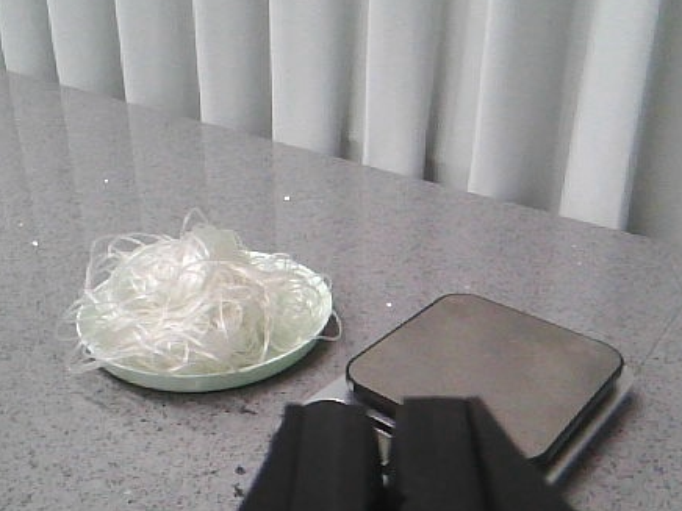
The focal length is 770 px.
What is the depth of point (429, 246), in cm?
72.8
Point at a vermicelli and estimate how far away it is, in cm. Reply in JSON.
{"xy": [191, 302], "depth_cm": 50.8}
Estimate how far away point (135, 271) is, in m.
0.557
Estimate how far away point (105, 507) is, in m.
0.419
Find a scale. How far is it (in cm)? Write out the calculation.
Pixel: (488, 369)
Edges: (349, 364), (621, 405)
Apparent span = sqrt((621 - 349)**2 + (405 - 364)**2) = 275 px
Physical span ~ 17.2 cm
Depth = focal length * physical span / apparent span = 770 * 17.2 / 275 = 48.2 cm
